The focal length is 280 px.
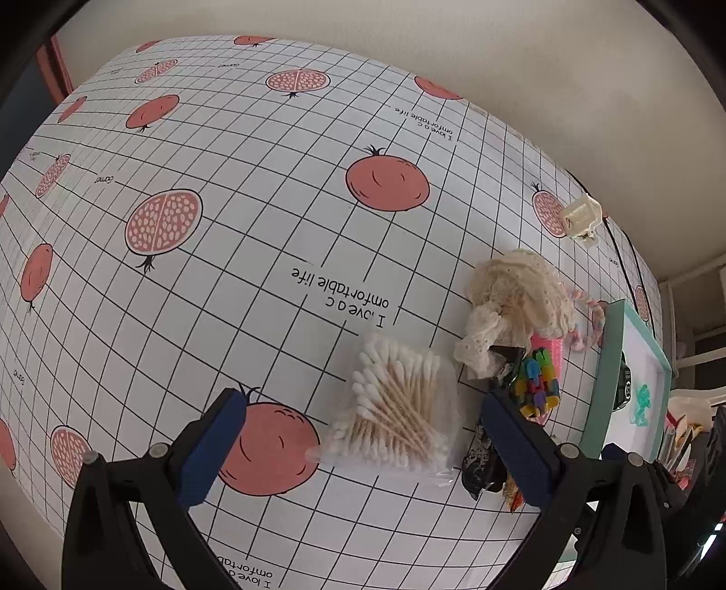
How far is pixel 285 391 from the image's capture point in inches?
6.27

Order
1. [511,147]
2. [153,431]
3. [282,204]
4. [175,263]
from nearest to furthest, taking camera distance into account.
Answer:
[153,431] → [175,263] → [282,204] → [511,147]

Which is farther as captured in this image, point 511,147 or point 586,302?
point 511,147

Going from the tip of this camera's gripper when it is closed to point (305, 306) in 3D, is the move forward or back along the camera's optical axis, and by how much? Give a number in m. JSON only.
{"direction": "forward", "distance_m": 0.043}

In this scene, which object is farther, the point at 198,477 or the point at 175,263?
the point at 175,263

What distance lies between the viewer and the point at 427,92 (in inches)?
10.44

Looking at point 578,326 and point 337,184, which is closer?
point 337,184

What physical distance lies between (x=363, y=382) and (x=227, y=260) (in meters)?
0.120

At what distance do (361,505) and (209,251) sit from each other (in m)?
0.200

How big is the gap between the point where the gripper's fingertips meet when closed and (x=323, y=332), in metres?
0.053

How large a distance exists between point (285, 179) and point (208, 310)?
11.5 centimetres

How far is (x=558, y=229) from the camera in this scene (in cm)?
25.1

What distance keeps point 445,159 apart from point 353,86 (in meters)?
0.142

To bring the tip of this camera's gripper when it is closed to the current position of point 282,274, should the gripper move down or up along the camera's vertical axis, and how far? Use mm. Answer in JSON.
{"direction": "up", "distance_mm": 59}

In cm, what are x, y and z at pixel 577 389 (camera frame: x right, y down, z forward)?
(21.5, 7.8, 20.7)

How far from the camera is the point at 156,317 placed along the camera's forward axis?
5.93 inches

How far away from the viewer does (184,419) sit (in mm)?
141

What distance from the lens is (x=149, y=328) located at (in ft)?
0.485

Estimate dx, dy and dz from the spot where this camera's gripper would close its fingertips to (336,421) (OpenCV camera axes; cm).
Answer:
(-1.5, 3.0, 2.3)

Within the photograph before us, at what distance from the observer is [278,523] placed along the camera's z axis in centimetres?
13.6

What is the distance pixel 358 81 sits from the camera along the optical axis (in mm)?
247

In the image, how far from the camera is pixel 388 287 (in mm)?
188

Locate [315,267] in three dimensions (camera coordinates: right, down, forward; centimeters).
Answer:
(-3.2, -2.9, 18.2)

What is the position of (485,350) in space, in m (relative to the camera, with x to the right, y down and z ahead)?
(0.075, 0.024, 0.155)

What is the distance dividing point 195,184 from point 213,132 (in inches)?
2.60

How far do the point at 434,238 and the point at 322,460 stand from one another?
0.578 ft

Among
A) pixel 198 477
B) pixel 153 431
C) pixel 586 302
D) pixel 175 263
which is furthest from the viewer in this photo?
pixel 586 302
